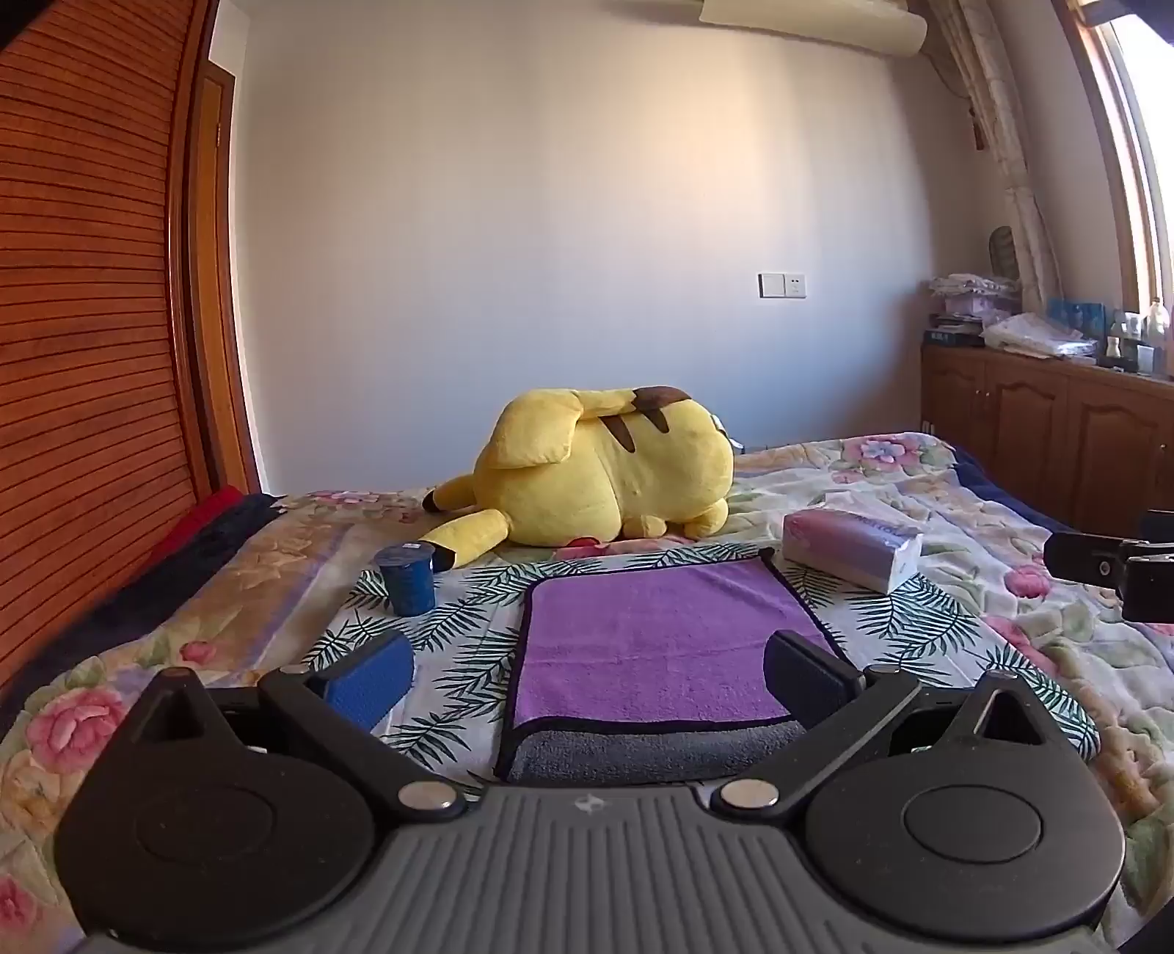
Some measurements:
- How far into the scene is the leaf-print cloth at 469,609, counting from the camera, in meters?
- 0.575m
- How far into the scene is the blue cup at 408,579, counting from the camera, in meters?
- 0.550m
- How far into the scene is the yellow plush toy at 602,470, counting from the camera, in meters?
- 0.769m
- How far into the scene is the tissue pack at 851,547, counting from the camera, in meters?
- 0.553m
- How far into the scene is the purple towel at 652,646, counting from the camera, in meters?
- 0.478m
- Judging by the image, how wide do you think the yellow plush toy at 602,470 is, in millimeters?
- 215mm
